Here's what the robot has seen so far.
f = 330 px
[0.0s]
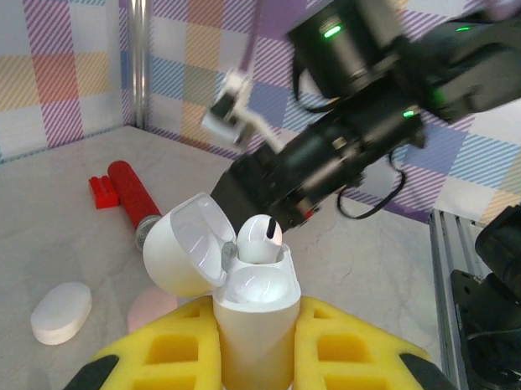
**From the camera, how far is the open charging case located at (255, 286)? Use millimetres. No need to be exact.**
77 mm

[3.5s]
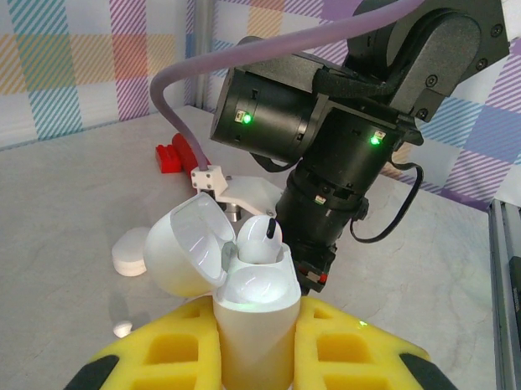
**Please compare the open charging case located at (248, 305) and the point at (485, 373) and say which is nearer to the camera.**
The open charging case located at (248, 305)

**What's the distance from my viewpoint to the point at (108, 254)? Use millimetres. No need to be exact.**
360 mm

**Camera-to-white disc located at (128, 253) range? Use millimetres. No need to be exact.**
331 mm

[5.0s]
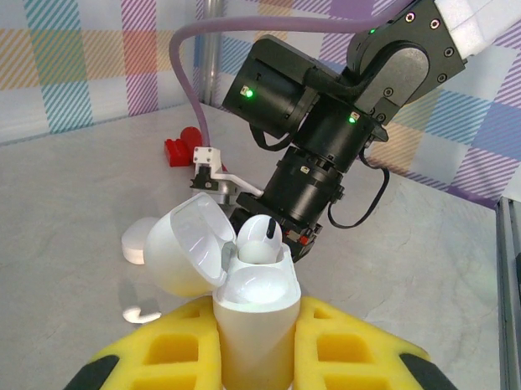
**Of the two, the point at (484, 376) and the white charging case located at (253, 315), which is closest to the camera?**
The white charging case located at (253, 315)

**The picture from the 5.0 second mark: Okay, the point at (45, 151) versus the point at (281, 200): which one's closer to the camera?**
The point at (281, 200)

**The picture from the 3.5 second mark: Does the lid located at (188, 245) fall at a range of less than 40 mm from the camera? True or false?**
False

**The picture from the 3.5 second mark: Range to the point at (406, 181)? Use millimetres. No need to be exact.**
719 mm

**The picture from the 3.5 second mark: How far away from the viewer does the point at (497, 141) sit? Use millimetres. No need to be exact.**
613 mm

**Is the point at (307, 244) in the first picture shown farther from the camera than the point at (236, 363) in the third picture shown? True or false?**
True

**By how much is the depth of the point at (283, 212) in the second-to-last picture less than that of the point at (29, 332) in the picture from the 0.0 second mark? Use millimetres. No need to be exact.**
40 mm

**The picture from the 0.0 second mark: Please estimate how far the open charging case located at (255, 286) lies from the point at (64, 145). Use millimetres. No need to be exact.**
705 mm

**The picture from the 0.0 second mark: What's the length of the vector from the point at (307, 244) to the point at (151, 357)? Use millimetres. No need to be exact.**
447 mm

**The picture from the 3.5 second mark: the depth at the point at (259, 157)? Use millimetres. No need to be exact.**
249 mm

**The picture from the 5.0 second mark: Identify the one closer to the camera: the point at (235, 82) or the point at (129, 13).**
The point at (235, 82)

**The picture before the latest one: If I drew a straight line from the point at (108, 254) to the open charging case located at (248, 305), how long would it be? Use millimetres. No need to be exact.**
336 mm

